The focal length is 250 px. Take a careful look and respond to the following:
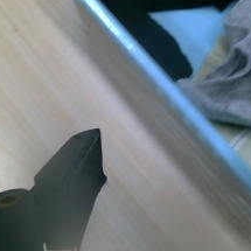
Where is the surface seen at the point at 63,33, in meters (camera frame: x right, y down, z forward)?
(-0.054, -0.082, 0.236)

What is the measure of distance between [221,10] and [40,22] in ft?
0.53

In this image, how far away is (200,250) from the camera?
0.18 m

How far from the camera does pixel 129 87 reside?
21.4 centimetres

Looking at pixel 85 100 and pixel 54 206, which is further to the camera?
pixel 85 100

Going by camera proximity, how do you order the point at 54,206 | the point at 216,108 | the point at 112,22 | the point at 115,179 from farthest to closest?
1. the point at 115,179
2. the point at 216,108
3. the point at 112,22
4. the point at 54,206

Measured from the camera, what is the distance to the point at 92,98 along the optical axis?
0.718 feet

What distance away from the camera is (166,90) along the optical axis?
12.3 centimetres

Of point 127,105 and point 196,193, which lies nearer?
point 196,193

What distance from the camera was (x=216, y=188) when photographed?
186mm

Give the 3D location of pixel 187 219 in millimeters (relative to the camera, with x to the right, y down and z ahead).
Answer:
(47, 72, 187)

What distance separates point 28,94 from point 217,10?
0.577 feet

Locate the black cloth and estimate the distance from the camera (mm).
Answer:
(158, 34), 207 mm

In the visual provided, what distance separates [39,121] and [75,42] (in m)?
0.07

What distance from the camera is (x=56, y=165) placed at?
0.08m

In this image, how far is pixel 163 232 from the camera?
0.620 ft

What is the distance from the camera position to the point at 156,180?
0.20 m

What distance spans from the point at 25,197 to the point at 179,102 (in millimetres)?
79
